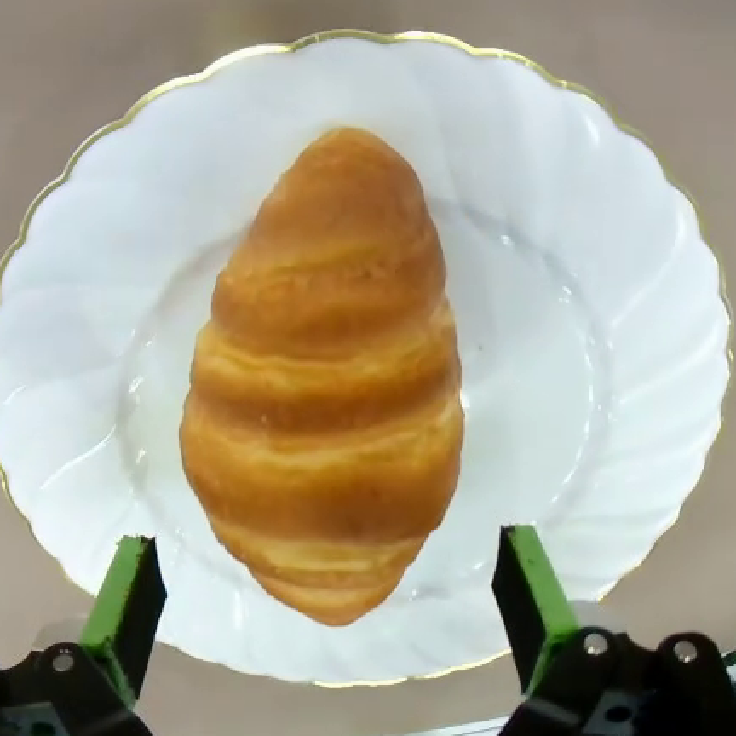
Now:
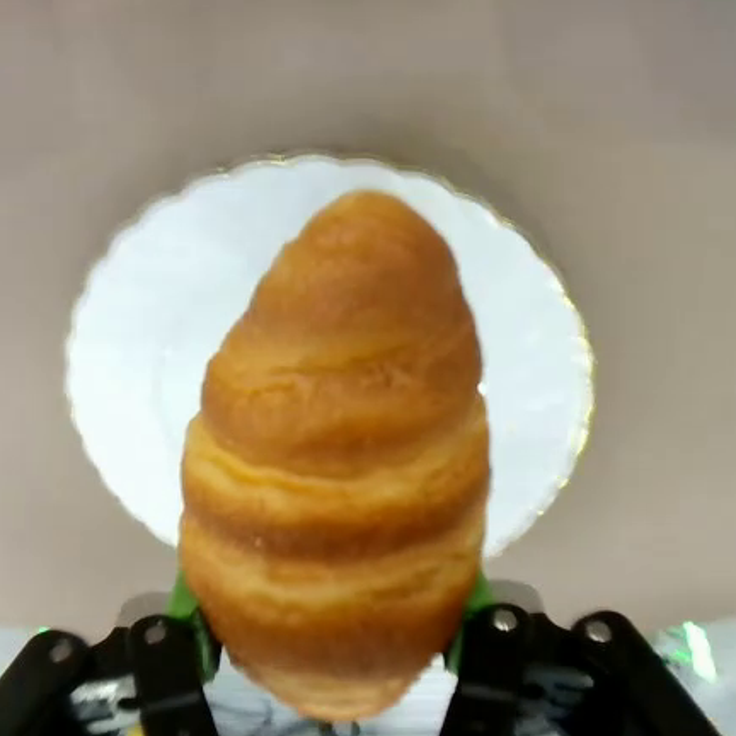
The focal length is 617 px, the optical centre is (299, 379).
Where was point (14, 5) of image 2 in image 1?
out of view
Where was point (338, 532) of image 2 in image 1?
moved
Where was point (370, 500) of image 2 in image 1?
moved
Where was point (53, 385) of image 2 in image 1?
out of view
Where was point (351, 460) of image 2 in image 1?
moved
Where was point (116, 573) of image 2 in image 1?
hidden
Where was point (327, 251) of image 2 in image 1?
moved
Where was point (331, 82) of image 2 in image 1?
out of view
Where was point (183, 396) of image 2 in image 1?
[162, 443]
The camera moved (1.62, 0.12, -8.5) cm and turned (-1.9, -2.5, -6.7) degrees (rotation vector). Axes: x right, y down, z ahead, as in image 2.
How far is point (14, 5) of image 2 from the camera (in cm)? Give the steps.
Same point in image 1: out of view, so can't triangulate
Estimated depth ~ 18.2 cm
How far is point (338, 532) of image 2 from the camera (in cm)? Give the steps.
Same point in image 1: it moved, so can't triangulate
Estimated depth ~ 9.2 cm
